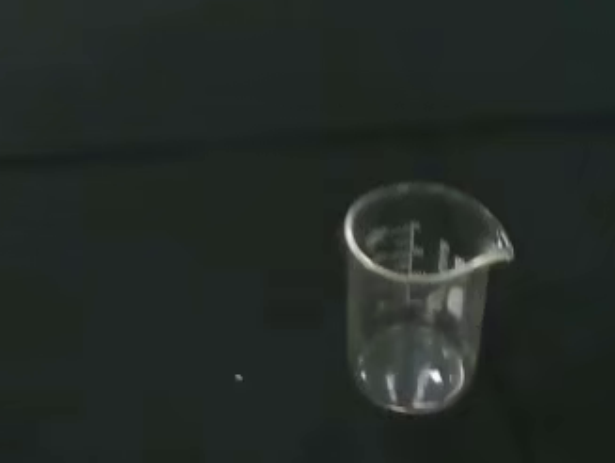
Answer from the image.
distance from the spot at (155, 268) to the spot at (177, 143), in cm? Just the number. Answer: 11.7
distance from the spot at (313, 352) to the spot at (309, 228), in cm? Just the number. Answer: 9.9
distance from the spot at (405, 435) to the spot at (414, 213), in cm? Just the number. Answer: 10.9
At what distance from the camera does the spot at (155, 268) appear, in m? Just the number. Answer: 0.658
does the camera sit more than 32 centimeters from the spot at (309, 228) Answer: yes
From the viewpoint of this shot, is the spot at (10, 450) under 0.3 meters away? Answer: no
